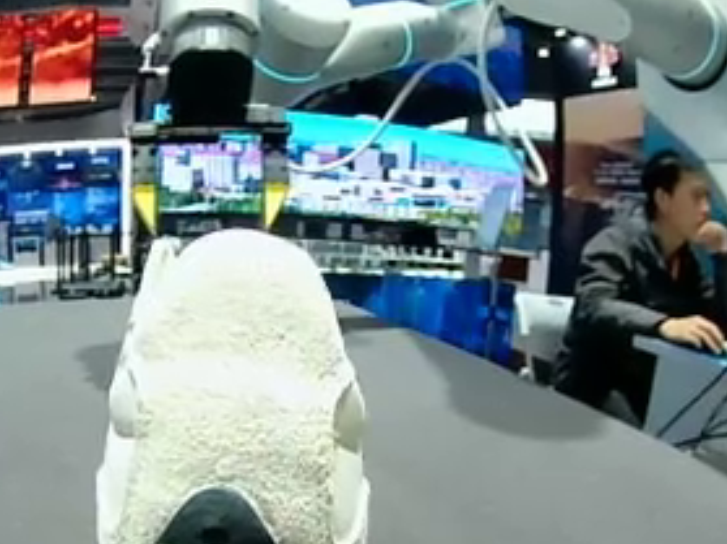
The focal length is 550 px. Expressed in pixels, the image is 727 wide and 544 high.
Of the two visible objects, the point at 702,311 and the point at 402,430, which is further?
the point at 702,311

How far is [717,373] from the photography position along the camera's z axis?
96.8cm

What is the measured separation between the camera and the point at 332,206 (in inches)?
105.23

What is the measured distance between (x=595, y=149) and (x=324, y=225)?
3291 millimetres

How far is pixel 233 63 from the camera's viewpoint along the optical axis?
40.3cm

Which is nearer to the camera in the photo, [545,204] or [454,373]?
[454,373]

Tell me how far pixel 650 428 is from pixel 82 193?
5.406m

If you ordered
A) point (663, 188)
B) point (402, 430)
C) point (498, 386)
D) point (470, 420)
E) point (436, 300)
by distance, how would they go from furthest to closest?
point (436, 300)
point (663, 188)
point (498, 386)
point (470, 420)
point (402, 430)

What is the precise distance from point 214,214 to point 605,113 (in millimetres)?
5132

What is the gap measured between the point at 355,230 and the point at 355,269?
0.199 metres

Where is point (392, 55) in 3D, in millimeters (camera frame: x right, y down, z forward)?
(49, -305, 733)

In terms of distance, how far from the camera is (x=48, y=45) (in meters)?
4.681

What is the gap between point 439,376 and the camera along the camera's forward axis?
1.721ft

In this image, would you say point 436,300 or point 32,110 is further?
point 32,110

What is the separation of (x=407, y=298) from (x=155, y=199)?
97.41 inches

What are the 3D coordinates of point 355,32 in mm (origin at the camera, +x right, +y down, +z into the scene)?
(2, -318, 679)

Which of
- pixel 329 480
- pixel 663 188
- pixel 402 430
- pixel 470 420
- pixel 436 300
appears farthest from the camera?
pixel 436 300

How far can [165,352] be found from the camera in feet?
0.351

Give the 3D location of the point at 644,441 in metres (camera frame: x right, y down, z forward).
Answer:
(0.227, 0.117, 0.382)

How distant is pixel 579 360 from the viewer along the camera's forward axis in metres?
1.516

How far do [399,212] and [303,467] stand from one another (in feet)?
8.923

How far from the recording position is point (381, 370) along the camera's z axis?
0.526m

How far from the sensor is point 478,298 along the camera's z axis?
2.916 meters
